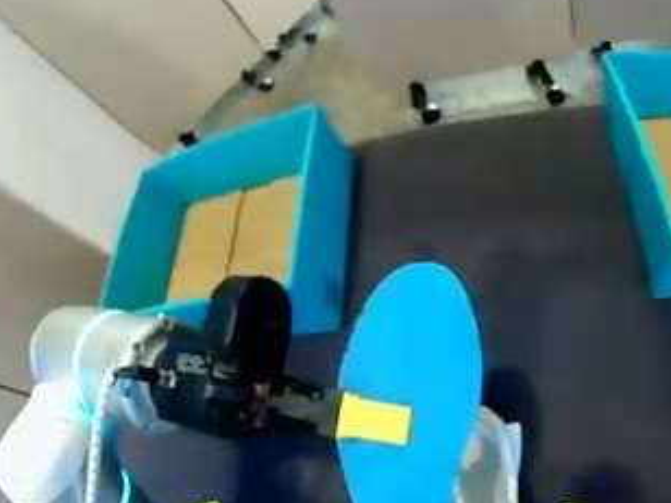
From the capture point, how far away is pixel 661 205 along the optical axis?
38.0cm

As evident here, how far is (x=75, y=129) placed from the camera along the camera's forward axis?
176.4 cm

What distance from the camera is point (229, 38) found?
230.1 centimetres

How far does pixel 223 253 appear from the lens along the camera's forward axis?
78.5cm

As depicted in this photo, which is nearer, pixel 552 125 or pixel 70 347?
pixel 70 347

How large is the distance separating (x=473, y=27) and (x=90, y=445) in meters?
1.715

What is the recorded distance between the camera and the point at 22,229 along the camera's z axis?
139.5 centimetres

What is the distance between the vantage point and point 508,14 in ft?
4.734

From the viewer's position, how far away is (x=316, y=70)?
234.9cm

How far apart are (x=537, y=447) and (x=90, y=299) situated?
71.55 inches

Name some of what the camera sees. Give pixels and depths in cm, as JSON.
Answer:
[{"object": "insole", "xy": [412, 449], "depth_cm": 24.0}]

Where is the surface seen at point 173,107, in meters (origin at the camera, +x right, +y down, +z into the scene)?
(-0.877, -0.803, 2.302)

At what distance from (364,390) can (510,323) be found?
0.321m

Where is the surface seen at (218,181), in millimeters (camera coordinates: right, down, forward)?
(-213, -132, 819)

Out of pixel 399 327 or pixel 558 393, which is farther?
pixel 558 393

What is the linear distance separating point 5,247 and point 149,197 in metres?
1.028

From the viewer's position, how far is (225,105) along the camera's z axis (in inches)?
100.94

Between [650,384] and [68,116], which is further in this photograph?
[68,116]
